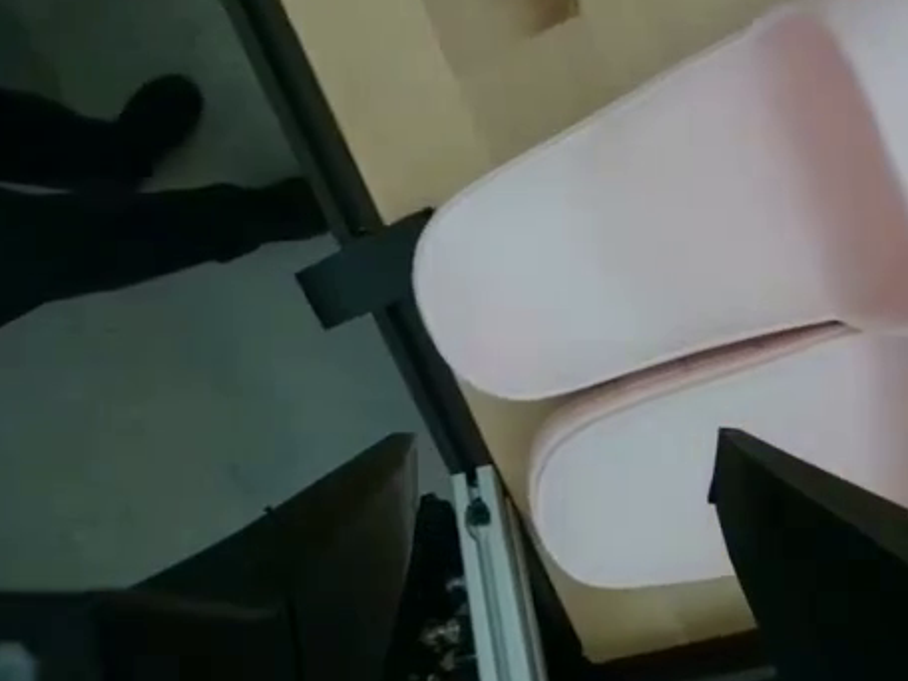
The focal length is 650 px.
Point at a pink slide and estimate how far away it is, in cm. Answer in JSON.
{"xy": [867, 168], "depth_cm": 16.5}
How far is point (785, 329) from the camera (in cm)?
20.4
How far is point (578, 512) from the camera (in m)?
0.227
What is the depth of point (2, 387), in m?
1.149
